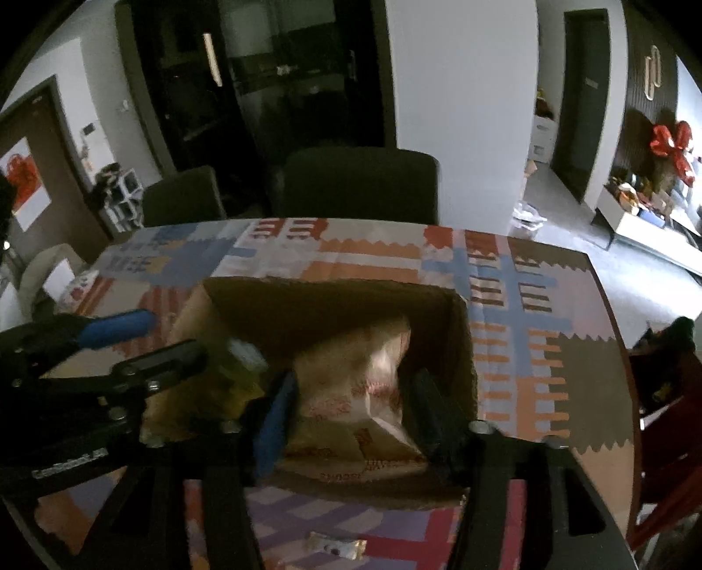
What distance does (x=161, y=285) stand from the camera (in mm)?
477

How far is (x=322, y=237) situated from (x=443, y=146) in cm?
88.7

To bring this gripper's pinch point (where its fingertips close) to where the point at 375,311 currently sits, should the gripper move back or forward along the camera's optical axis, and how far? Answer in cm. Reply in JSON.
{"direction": "forward", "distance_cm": 8.7}

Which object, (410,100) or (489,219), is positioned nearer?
(410,100)

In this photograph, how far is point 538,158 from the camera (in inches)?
92.61

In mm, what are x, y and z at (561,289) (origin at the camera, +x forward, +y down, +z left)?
(359, -21, -348)

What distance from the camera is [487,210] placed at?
47.25 inches

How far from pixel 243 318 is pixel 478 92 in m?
1.17

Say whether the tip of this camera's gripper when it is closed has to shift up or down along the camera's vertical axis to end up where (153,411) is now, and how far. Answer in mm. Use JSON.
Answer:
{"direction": "down", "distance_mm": 49}

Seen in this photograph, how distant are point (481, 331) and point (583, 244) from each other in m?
1.96

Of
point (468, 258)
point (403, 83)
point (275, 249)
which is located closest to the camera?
point (468, 258)

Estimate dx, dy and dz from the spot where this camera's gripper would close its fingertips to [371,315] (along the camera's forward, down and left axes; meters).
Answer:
(0.093, -0.025, -0.013)

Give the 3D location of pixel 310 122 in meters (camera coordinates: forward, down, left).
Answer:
(1.127, -0.898, 0.224)

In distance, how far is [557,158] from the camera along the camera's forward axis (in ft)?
7.08

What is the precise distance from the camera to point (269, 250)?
0.49 metres

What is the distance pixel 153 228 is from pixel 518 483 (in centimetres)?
105.6

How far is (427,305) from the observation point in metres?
0.20

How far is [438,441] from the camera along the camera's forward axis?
0.244 feet

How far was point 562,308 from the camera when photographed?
337 mm

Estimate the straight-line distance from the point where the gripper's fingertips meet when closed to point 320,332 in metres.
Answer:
0.13

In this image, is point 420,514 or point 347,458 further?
point 420,514

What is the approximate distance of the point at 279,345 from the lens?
0.29m

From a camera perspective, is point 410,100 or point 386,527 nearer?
point 386,527

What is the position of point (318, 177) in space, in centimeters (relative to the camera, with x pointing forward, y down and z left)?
(56.5, -28.3, 8.4)

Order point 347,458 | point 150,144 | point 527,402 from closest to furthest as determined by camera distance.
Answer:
point 347,458 < point 527,402 < point 150,144

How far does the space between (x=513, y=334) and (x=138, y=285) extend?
0.76 metres

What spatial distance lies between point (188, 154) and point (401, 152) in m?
1.74
